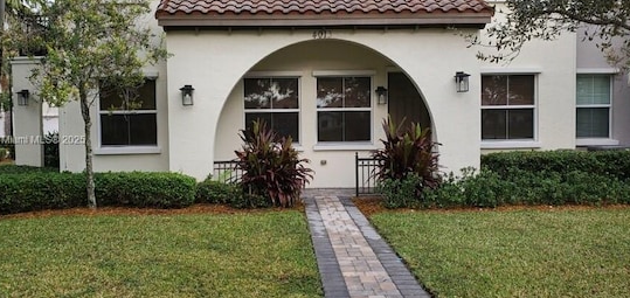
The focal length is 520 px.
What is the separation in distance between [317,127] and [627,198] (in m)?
6.91

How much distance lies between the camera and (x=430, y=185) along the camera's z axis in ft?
34.9

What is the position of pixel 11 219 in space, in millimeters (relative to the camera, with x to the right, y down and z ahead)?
(-5687, 1311, 9658)

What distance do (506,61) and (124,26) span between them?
904 cm

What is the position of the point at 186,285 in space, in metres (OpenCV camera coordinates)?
(-1.40, 1.48, 5.64)

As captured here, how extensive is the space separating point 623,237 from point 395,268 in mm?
3829

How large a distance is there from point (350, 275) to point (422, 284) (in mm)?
847

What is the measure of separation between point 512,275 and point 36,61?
10.3 meters

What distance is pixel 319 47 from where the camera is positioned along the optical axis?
1296 centimetres

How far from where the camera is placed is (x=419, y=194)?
10.5m

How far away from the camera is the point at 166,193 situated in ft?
33.9

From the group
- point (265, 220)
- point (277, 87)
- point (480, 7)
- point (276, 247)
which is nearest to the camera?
point (276, 247)

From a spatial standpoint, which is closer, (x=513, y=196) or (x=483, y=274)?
(x=483, y=274)

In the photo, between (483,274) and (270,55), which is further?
(270,55)

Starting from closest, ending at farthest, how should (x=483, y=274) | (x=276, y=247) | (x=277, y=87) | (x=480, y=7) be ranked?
1. (x=483, y=274)
2. (x=276, y=247)
3. (x=480, y=7)
4. (x=277, y=87)

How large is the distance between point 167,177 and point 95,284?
16.1ft

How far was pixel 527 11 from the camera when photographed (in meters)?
5.99

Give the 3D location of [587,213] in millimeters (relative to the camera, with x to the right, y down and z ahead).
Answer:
(5037, 1187, 9705)

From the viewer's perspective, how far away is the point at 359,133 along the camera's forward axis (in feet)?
43.6

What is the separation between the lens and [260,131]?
36.9 feet

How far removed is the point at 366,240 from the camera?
7.87m

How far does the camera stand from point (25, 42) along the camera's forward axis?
9.81m
